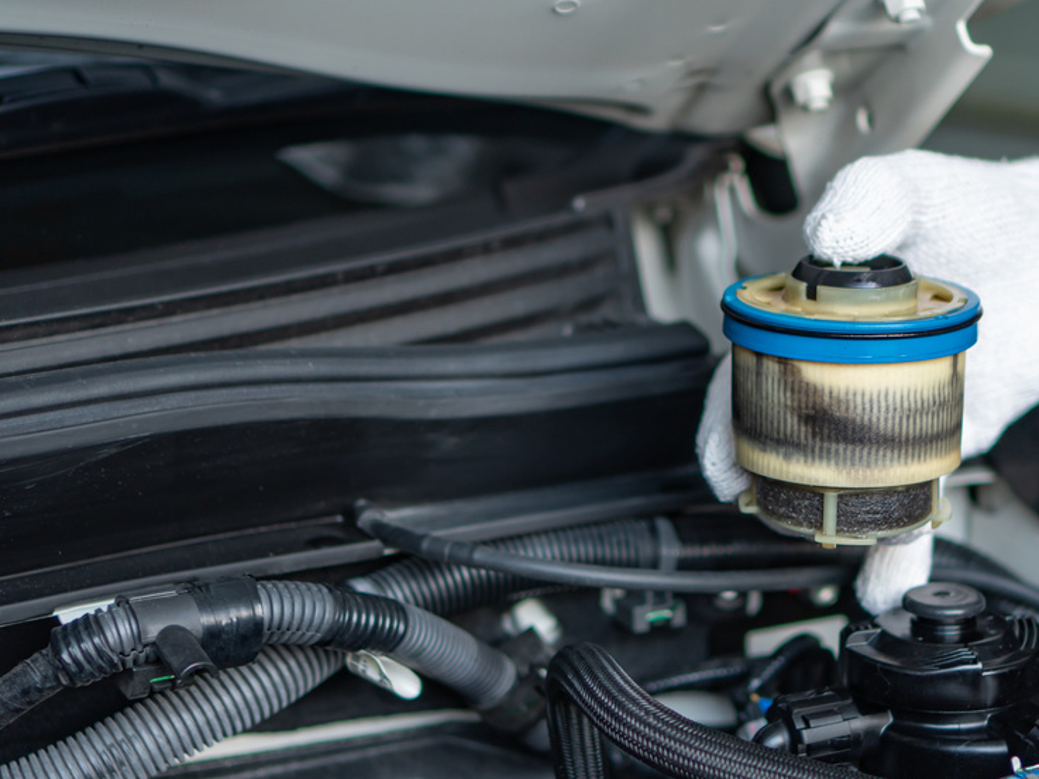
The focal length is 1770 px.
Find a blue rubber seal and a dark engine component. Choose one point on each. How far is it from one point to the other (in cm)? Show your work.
Blue rubber seal: pixel (847, 333), depth ≈ 58.2 cm
Dark engine component: pixel (973, 738), depth ≈ 62.5 cm
Gap in the image plane ≈ 14.6 cm
Depth gap = 62.5 − 58.2 = 4.3 cm
Straight-line distance = √(gap in the image plane² + depth gap²) = √(14.6² + 4.3²) = 15.2 cm
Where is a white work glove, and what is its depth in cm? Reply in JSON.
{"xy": [977, 251], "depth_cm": 71.7}
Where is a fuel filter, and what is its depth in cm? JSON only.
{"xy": [847, 397], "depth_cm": 59.2}
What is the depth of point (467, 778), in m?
0.719
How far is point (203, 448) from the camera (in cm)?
64.0
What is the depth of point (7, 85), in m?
0.752
